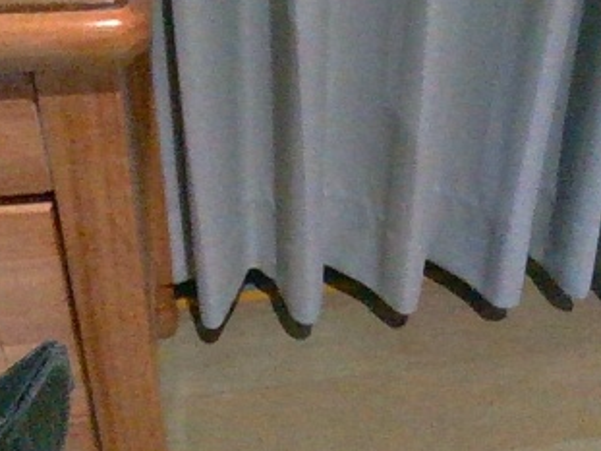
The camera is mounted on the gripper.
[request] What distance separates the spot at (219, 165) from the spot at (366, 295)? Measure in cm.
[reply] 29.9 cm.
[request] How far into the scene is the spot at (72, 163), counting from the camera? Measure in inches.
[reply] 15.4 in.
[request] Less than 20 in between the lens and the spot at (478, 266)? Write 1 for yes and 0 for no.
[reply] 0
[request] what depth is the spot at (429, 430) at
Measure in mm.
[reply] 829 mm.
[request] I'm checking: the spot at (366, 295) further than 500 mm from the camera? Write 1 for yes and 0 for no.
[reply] 1
